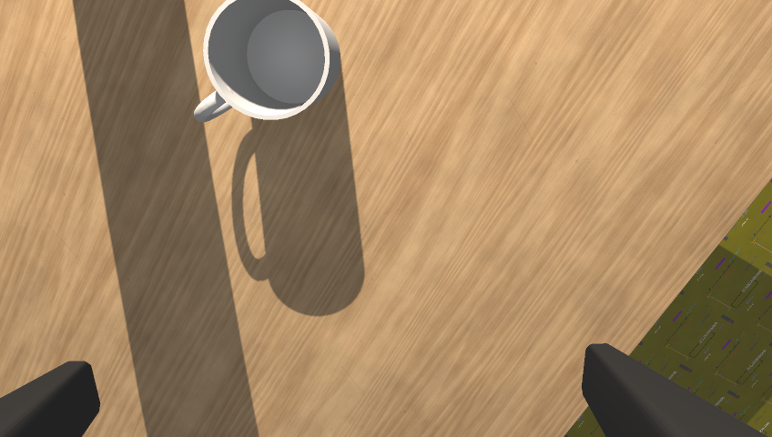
- What is the two-direction offset between the gripper axis and the mug at (267, 59) (cm)?
- Left 8.2 cm, up 6.1 cm.
- hand lined up w/ the spot at (414, 149) to within 2 cm?
- No.
- tcp to the mug at (267, 59) along the approach axis, how far
(in cm)
- Around 34.6 cm.
- Looking down the gripper's axis, how far ahead of the tips is the spot at (414, 149) (cm)?
- Around 34.9 cm.
